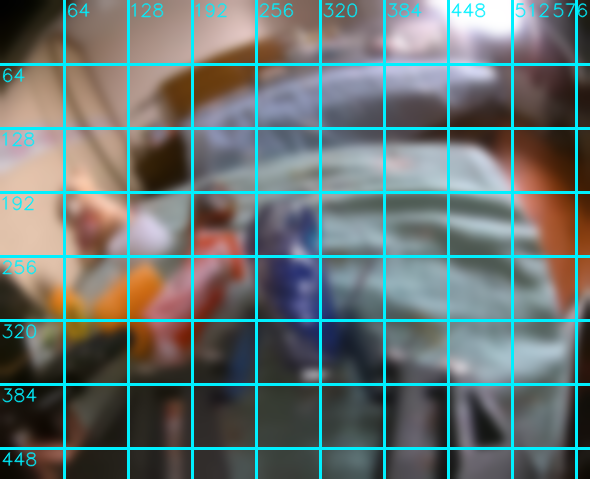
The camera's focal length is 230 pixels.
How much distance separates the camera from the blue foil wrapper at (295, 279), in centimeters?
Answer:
about 11 cm
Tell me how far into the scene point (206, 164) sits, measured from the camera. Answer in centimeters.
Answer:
about 42 cm
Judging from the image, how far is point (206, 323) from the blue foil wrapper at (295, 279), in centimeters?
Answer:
about 9 cm
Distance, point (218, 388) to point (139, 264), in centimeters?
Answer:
about 24 cm
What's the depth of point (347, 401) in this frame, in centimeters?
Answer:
about 9 cm
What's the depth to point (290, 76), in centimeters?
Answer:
about 137 cm
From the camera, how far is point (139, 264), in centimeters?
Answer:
about 23 cm
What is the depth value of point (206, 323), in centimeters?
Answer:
about 16 cm
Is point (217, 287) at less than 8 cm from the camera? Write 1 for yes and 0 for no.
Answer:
0
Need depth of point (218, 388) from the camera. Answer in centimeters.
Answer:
about 6 cm
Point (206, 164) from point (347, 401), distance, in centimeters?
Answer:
about 47 cm
